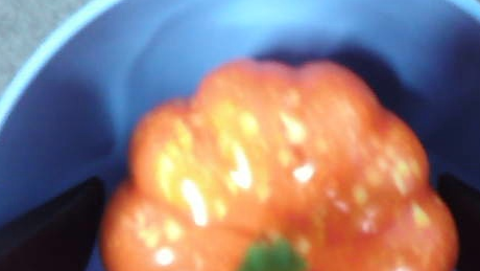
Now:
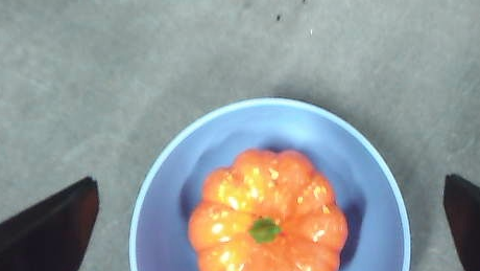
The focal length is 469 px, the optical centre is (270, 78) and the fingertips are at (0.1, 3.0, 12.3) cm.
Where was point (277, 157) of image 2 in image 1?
[297, 83]
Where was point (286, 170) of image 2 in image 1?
[323, 119]
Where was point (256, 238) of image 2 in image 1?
out of view
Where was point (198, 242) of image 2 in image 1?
out of view
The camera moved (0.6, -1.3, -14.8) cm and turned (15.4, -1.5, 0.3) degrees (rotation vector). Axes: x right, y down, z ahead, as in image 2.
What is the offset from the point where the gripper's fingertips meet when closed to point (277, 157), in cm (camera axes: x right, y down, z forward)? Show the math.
In image 1: (297, 83)
Lens distortion: small
Without the rotation = (297, 83) rotated by (-15.4, 1.5, -0.3) degrees = (311, 213)
Parallax in y = 213 - 157 = 56 px
Pixels from centre = 213 - 78 = 135 px
Depth = (focal length * move down - pixels from centre * move ahead) / parallax = (469 * (-1.3) - 135 * (-14.8)) / 56 = (-609.7 - (-1998)) / 56 = 1388.3 / 56 = 24.8 cm
Right of the camera = (x - centre x) * depth / focal length = (277 - 270) * 24.8 / 469 = 0.4 cm
Down from the camera = (y - centre y) * depth / focal length = (157 - 78) * 24.8 / 469 = 4.2 cm
Offset = (right, down, depth) - fingertips = (0.4, 4.2, 24.8) - (0.1, 3.0, 12.3) = (0.3, 1.2, 12.5) cm
Between the fingers? no
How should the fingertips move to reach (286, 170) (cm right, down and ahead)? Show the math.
In image 1: (323, 119)
Lens distortion: small
Without the rotation = (323, 119) rotated by (-15.4, 1.5, -0.3) degrees = (340, 252)
Parallax in y = 252 - 170 = 82 px
Pixels from centre = 252 - 78 = 174 px
Depth = (focal length * move down - pixels from centre * move ahead) / parallax = (469 * (-1.3) - 174 * (-14.8)) / 82 = (-609.7 - (-2575.2)) / 82 = 1965.5 / 82 = 24.0 cm
Right of the camera = (x - centre x) * depth / focal length = (286 - 270) * 24.0 / 469 = 0.8 cm
Down from the camera = (y - centre y) * depth / focal length = (170 - 78) * 24.0 / 469 = 4.7 cm
Offset = (right, down, depth) - fingertips = (0.8, 4.7, 24.0) - (0.1, 3.0, 12.3) = (0.7, 1.7, 11.7) cm
Between the fingers? no
